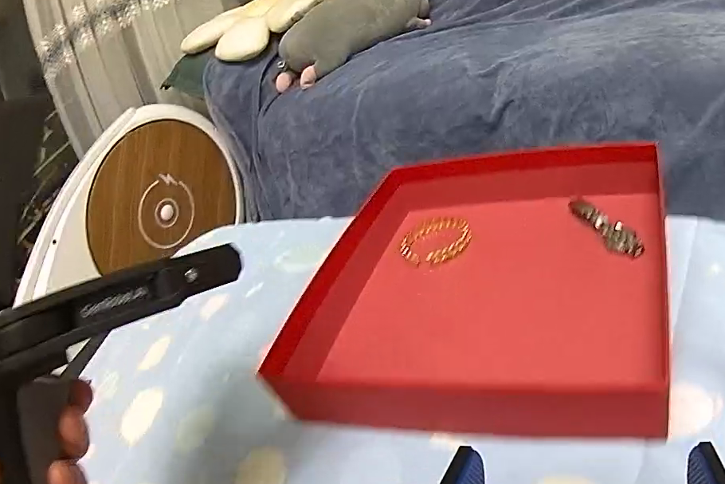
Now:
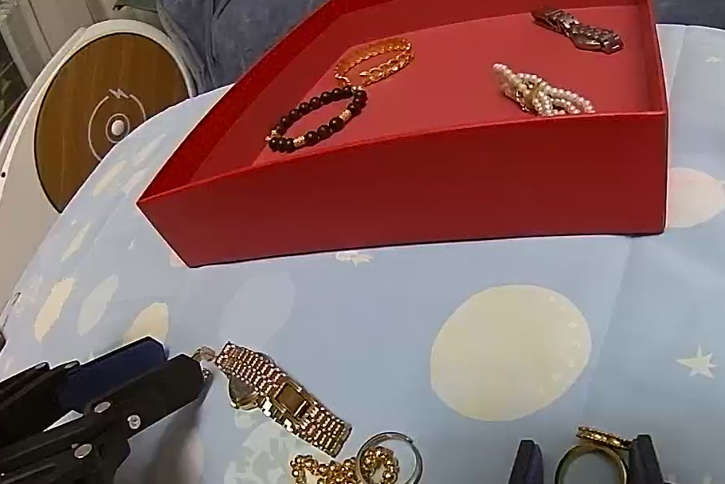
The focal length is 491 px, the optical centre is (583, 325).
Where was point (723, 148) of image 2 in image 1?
[714, 367]
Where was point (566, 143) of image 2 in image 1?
[602, 399]
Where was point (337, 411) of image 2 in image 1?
out of view
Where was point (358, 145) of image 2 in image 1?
[458, 386]
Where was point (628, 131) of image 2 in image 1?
[643, 394]
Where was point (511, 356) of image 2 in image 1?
out of view
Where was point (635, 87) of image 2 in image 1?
[652, 299]
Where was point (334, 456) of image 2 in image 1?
out of view
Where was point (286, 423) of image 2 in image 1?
out of view
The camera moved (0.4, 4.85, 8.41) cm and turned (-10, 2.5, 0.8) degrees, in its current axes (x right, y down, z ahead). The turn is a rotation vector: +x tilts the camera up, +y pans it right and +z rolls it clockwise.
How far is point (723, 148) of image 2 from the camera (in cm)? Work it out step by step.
In image 1: (714, 367)
Lens distortion: too large to triangulate
Estimated depth ≈ 19.0 cm
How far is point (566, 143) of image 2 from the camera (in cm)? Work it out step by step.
In image 1: (602, 399)
Lens distortion: too large to triangulate
Estimated depth ≈ 13.9 cm
